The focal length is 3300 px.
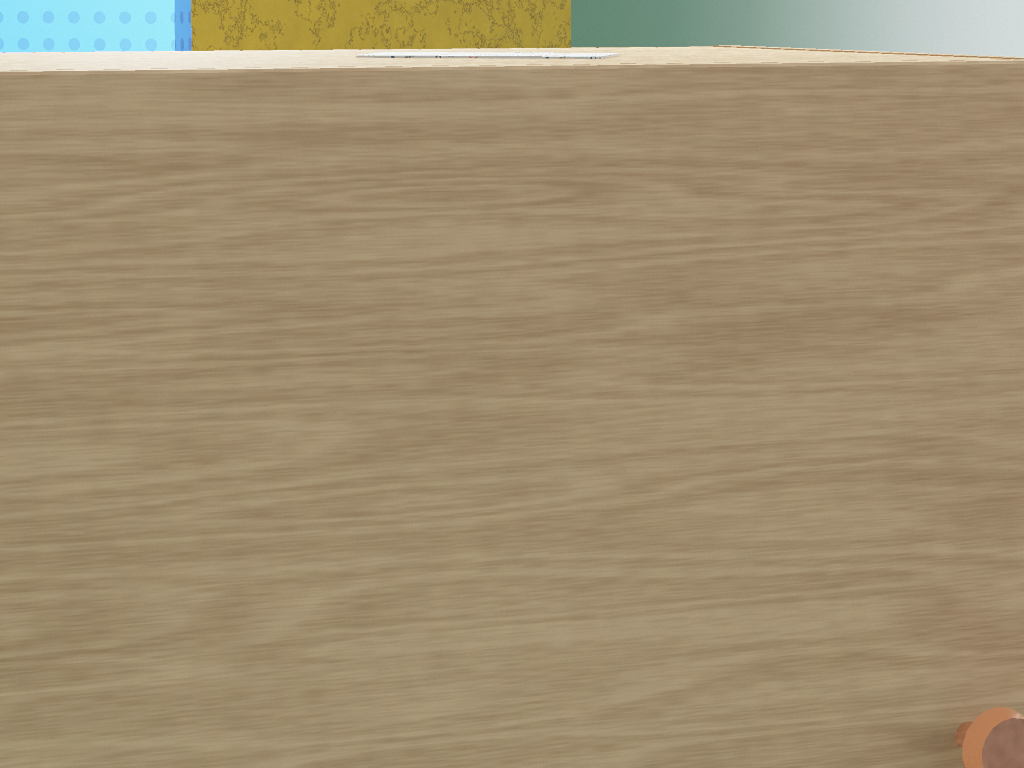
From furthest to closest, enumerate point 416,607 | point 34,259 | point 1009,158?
point 1009,158
point 416,607
point 34,259

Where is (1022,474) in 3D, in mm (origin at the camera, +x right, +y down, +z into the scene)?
(175, 31, 1134)

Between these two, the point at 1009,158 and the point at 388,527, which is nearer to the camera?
the point at 388,527

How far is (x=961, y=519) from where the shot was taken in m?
1.126

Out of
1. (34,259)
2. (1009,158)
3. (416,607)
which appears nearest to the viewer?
(34,259)

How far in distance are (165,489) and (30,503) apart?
4.2 centimetres

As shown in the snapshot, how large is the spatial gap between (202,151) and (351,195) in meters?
0.050

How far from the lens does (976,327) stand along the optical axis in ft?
3.673

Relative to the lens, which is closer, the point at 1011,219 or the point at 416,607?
the point at 416,607

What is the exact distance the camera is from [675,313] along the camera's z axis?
1072 millimetres

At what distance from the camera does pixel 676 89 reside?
1063 millimetres

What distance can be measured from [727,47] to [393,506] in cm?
35.6

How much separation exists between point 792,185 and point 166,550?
241 millimetres

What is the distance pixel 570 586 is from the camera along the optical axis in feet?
3.501

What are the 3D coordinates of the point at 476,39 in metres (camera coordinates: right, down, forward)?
(-0.071, -0.684, 6.557)

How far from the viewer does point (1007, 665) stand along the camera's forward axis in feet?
3.740

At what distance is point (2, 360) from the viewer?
0.981 m

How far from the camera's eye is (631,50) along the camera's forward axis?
1.267m

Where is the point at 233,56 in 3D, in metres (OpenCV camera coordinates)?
(-0.098, -0.115, 1.163)

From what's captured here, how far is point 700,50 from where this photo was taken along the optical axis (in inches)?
49.93

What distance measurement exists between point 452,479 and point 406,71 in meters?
0.130

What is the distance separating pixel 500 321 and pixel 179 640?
14.3 centimetres

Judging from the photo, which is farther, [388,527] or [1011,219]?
[1011,219]
